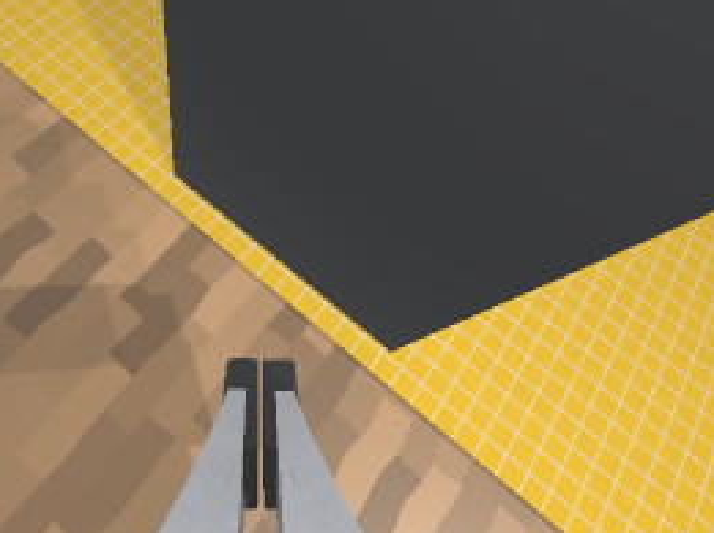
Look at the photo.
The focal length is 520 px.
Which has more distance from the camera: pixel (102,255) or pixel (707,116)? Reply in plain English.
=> Farther: pixel (707,116)
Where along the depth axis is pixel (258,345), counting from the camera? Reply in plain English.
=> Estimated at 168 mm.
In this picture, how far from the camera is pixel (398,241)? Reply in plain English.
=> Roughly 795 mm.
